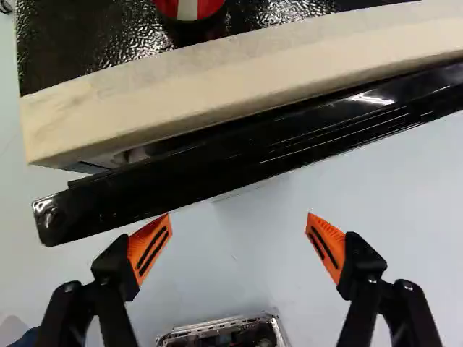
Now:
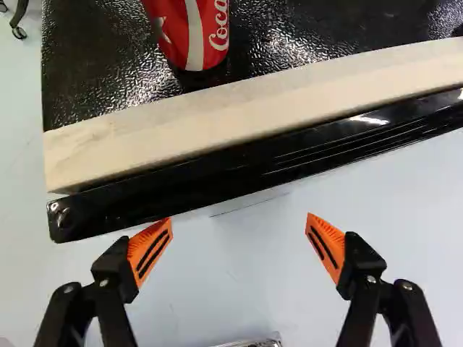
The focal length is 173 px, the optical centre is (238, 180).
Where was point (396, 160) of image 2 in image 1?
[399, 144]
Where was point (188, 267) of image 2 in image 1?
[190, 248]
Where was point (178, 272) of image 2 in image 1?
[180, 253]
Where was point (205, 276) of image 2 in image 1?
[206, 257]
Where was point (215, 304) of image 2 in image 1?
[217, 282]
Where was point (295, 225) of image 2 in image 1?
[295, 208]
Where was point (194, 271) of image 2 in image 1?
[195, 252]
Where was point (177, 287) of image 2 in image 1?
[180, 267]
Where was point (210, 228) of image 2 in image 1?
[211, 211]
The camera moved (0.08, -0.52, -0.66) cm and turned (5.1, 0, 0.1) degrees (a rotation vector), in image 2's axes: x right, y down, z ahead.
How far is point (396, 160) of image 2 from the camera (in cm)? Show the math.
Same point in image 1: (399, 144)
Lens distortion: small
With the camera's turn undone = (399, 144) rotated by (-5.1, 0, -0.1) degrees = (397, 160)
Disparity in x = 397 - 396 = 1 px, too small to triangulate
Depth ~ 100.3 cm
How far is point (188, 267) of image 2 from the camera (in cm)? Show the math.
Same point in image 1: (190, 248)
Lens distortion: small
With the camera's turn undone = (190, 248) rotated by (-5.1, 0, -0.1) degrees = (188, 267)
Disparity in x = 188 - 188 = 0 px, too small to triangulate
Depth ~ 84.5 cm
